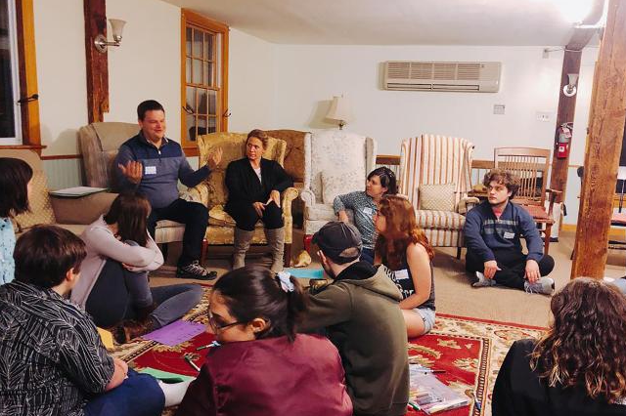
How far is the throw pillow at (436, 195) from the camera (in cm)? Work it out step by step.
Edges: (418, 197), (455, 197)
Real size ≈ 32.9 cm
Size in pixels = 455 − 418 = 37 px
Focal length ≈ 610 px
Depth = focal length × real size ÷ size in pixels = 610 × 32.9 ÷ 37 = 542.4 cm
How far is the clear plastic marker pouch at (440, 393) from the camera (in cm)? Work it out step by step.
Edges: (410, 364), (465, 406)
Real size ≈ 28.8 cm
Size in pixels = √((465 − 410)² + (406 − 364)²) = 69 px
Depth = focal length × real size ÷ size in pixels = 610 × 28.8 ÷ 69 = 254.6 cm
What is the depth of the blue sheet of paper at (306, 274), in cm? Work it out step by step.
Edges: (283, 270), (323, 270)
Real size ≈ 23.4 cm
Size in pixels = 323 − 283 = 40 px
Depth = focal length × real size ÷ size in pixels = 610 × 23.4 ÷ 40 = 356.9 cm
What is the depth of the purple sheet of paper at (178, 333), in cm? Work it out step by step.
Edges: (143, 338), (205, 327)
Real size ≈ 32.6 cm
Size in pixels = √((205 − 143)² + (338 − 327)²) = 63 px
Depth = focal length × real size ÷ size in pixels = 610 × 32.6 ÷ 63 = 315.7 cm
